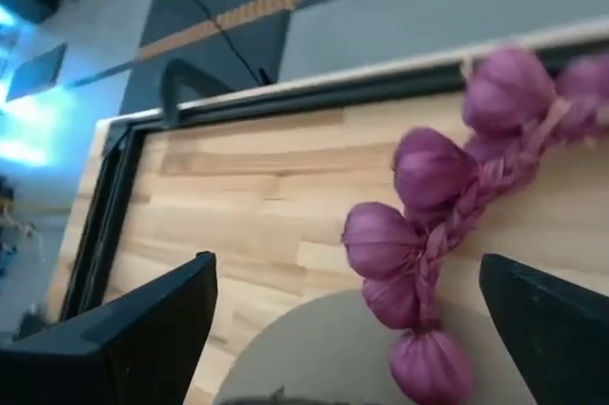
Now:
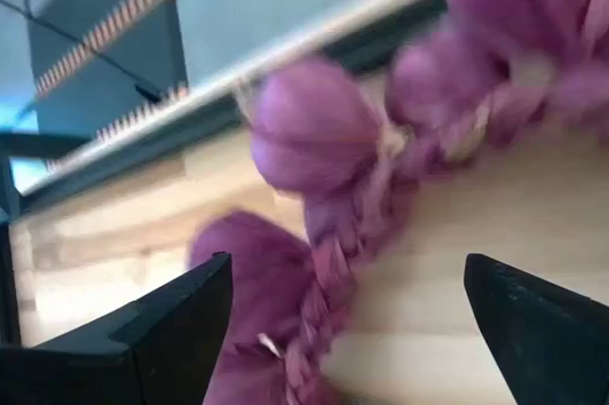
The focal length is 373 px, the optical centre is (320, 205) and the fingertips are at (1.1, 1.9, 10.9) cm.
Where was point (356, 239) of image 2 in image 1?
[516, 163]
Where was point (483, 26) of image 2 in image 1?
out of view
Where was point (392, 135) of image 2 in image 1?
[561, 103]
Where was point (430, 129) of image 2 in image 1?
[590, 103]
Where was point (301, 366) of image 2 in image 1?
[441, 242]
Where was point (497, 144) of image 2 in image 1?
out of view
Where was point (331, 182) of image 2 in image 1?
[514, 122]
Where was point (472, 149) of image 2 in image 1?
out of view
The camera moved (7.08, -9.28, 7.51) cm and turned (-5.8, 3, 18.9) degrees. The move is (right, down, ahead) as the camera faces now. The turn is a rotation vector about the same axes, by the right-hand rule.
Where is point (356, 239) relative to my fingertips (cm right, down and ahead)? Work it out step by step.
In image 1: (516, 163)
Lens distortion: small
Without the rotation = (516, 163) rotated by (5.8, -3, -18.9) degrees = (466, 68)
Disparity in y = 68 - 239 = -171 px
Pixels from centre = 68 - 205 = -137 px
Depth = (focal length · move down - pixels from centre · move ahead) / disparity = (373 · (-9.28) - (-137) · 7.51) / (-171) = (-3461.44 - (-1028.87)) / (-171) = -2432.57 / (-171) = 14.2 cm
Right of the camera = (x - centre x) · depth / focal length = (356 - 320) · 14.2 / 373 = 1.4 cm
Down from the camera = (y - centre y) · depth / focal length = (239 - 205) · 14.2 / 373 = 1.3 cm
Offset = (right, down, depth) - fingertips = (1.4, 1.3, 14.2) - (1.1, 1.9, 10.9) = (0.3, -0.6, 3.3) cm
Between the fingers? no
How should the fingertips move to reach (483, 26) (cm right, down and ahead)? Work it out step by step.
In image 1: out of view, so can't triangulate
Depth by eye ≈ 10.7 cm
Right of the camera = (x - centre x) · depth / focal length = (483 - 320) · 10.7 / 373 = 4.7 cm
Down from the camera = (y - centre y) · depth / focal length = (26 - 205) · 10.7 / 373 = -5.1 cm
Offset = (right, down, depth) - fingertips = (4.7, -5.1, 10.7) - (1.1, 1.9, 10.9) = (3.6, -7.0, -0.2) cm
Between the fingers? no
